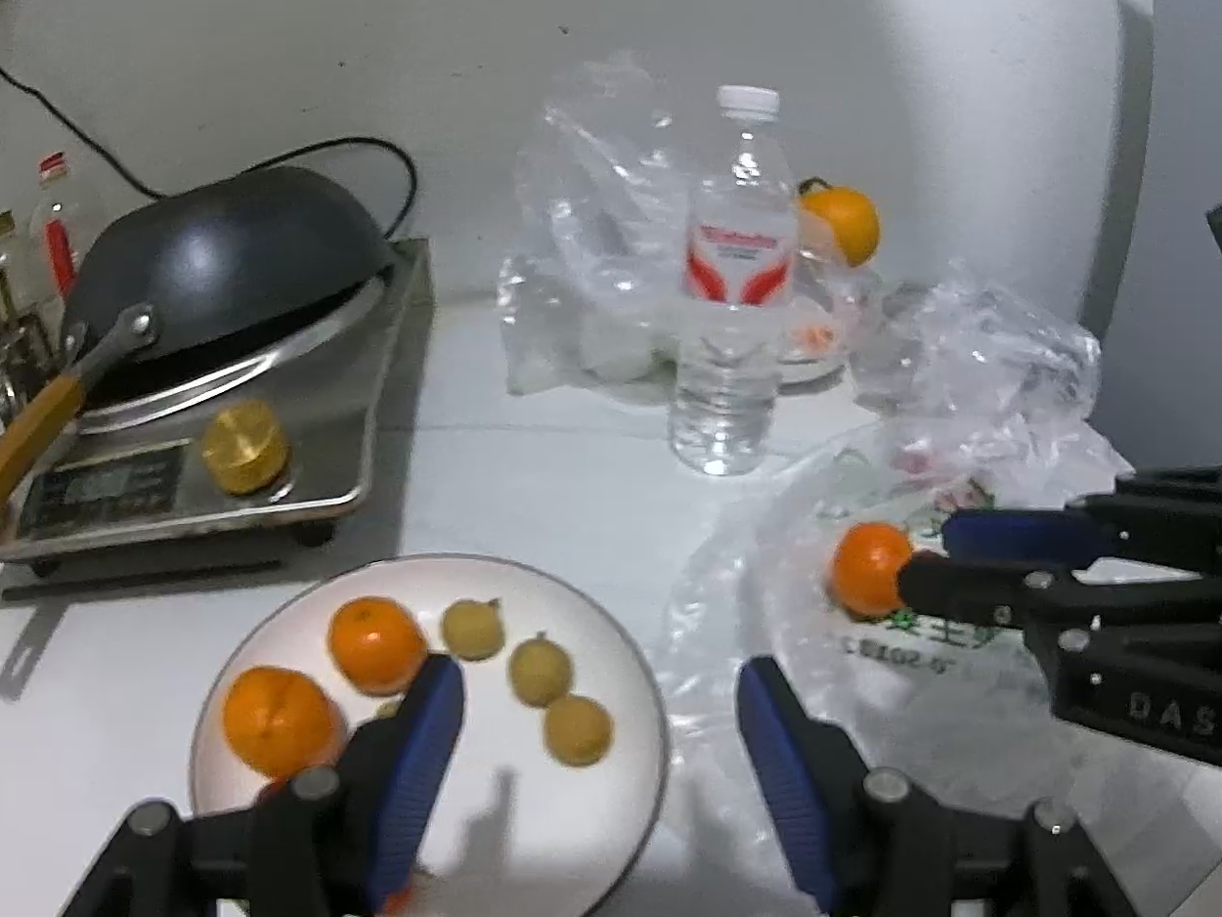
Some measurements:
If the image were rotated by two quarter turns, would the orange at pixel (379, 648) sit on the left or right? right
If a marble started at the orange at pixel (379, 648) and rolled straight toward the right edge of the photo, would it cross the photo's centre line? yes
